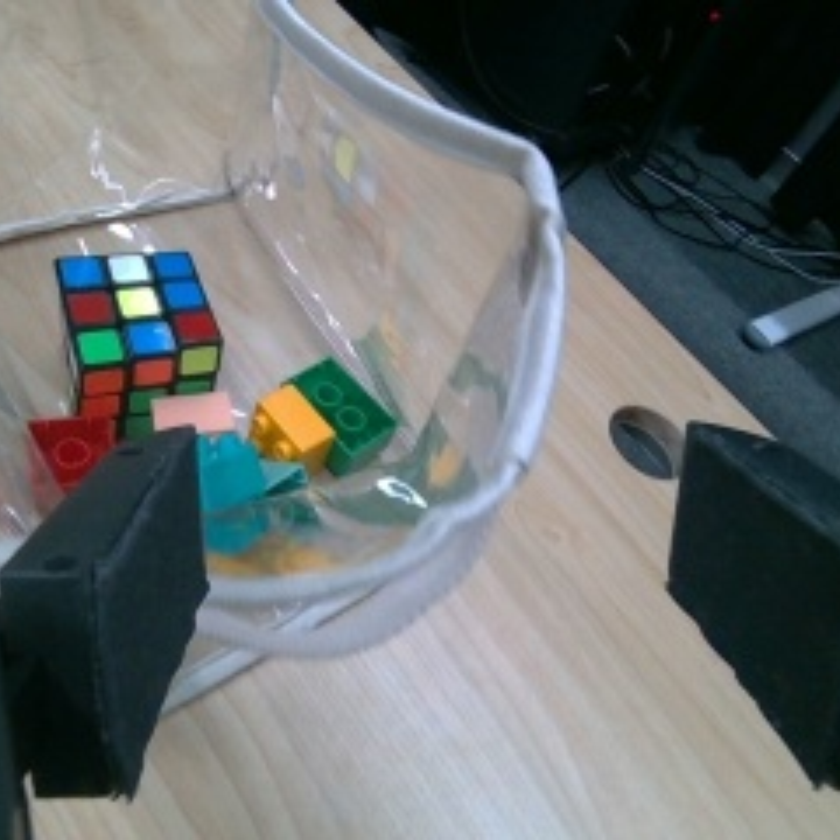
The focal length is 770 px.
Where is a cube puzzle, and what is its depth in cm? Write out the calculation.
Location: (145, 341)
Edge pixels: (67, 351), (219, 330)
Size in pixels = √((219 − 67)² + (351 − 330)²) = 153 px
Real size ≈ 5.7 cm
Distance from the camera = focal length × real size ÷ size in pixels = 770 × 5.7 ÷ 153 = 28.7 cm
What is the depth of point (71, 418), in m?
0.300
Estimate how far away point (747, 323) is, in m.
1.647
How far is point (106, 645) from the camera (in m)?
0.065
